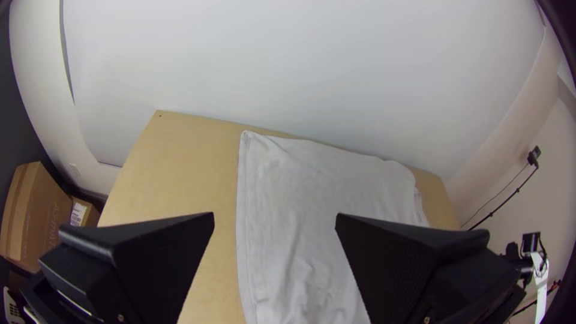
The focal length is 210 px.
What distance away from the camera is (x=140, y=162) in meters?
0.421

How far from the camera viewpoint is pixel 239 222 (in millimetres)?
406

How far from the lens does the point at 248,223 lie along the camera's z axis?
0.412 metres

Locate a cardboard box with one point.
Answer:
[36,209]

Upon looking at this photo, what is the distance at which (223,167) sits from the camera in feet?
1.598

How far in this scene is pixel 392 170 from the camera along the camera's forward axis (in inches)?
26.98

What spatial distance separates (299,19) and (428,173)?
846 mm

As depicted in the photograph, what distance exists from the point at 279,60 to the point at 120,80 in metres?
0.480

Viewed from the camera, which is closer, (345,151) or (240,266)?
(240,266)

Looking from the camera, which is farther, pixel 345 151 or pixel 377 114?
pixel 345 151

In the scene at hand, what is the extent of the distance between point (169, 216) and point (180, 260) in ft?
1.161

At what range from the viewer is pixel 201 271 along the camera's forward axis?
323 mm

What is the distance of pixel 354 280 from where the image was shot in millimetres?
382

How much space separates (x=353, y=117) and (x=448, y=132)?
0.479 meters

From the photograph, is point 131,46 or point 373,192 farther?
point 373,192

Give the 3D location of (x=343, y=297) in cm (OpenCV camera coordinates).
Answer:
(14.3, 27.9, 35.0)

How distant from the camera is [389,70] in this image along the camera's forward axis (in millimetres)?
473

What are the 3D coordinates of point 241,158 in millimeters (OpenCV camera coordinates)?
(-84, -15, 517)
